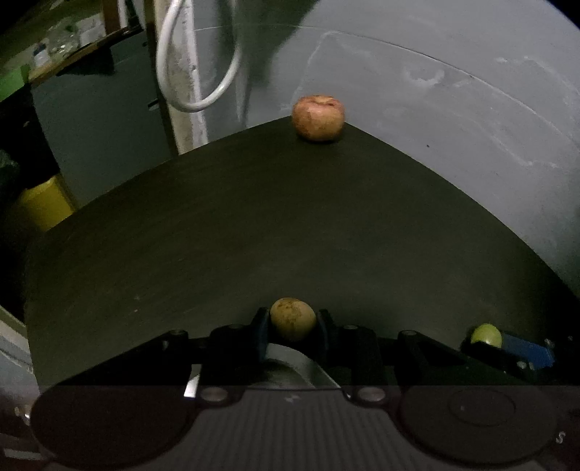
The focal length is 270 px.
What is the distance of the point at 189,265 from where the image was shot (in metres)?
0.202

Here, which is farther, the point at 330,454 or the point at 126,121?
the point at 126,121

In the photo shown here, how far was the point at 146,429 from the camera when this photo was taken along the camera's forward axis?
0.134 ft

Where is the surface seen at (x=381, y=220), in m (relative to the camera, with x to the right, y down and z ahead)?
(0.083, -0.029, 0.242)

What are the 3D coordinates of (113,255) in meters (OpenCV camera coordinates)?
(-0.161, 0.004, 0.203)

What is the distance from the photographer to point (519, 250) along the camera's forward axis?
0.231 meters

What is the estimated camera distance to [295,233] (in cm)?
22.7

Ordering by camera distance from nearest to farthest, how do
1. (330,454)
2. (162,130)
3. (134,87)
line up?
(330,454) → (134,87) → (162,130)

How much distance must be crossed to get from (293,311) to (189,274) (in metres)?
0.094

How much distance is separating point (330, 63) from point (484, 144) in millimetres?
249

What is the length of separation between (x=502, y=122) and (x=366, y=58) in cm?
19.4

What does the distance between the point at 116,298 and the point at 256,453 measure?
19.3cm

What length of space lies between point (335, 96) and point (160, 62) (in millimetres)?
272

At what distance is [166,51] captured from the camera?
27.8 cm

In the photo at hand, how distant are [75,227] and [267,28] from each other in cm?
44.2

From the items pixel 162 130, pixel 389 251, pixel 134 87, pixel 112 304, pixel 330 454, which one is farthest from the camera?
pixel 162 130

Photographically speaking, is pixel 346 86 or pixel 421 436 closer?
pixel 421 436

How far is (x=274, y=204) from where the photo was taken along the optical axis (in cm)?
24.9

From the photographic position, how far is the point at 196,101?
49.4 centimetres

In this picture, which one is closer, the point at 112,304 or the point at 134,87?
the point at 112,304

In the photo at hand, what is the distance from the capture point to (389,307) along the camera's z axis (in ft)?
0.615

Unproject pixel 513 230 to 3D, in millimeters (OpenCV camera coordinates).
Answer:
(277, -26, 253)

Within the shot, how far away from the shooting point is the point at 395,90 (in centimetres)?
28.5
